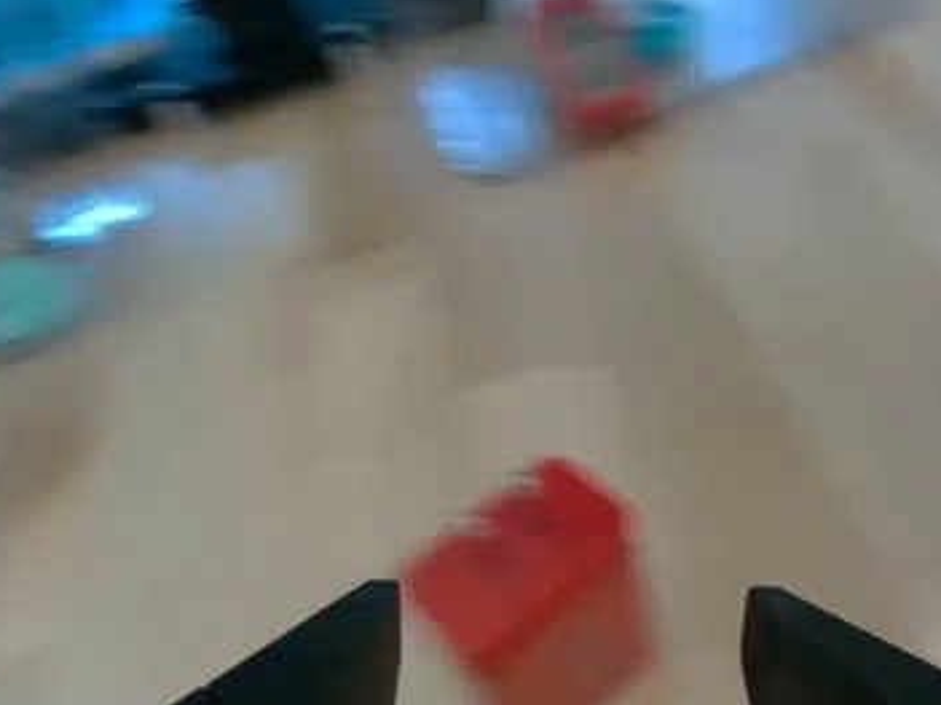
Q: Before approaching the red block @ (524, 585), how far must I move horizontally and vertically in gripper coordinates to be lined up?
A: left 0.1 inches, then down 1.0 inches
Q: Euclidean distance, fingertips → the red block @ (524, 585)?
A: 2.4 inches
